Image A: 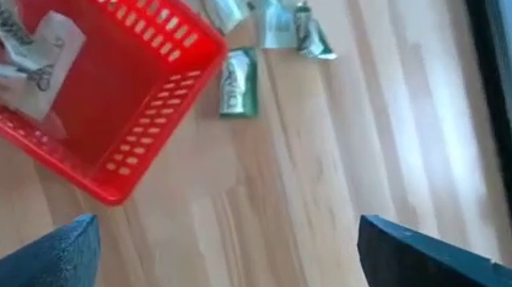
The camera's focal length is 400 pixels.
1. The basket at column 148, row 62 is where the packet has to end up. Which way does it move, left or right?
Left.
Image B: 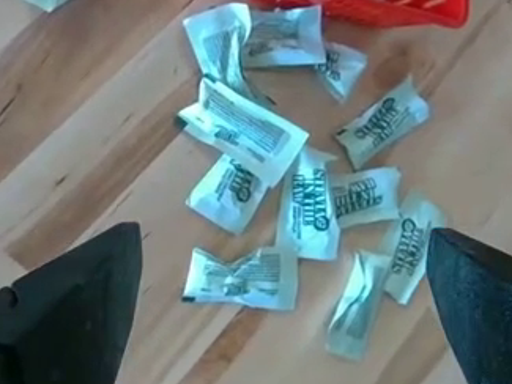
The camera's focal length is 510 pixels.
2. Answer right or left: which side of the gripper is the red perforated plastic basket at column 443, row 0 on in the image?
Right.
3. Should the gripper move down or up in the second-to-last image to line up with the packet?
Up.
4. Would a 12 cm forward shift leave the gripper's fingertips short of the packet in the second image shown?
Yes.
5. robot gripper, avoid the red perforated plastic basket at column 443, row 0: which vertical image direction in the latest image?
Down.
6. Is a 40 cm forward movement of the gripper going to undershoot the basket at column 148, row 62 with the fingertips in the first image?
No.
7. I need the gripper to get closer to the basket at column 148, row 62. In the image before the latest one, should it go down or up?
Up.
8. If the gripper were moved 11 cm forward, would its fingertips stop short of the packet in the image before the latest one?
Yes.
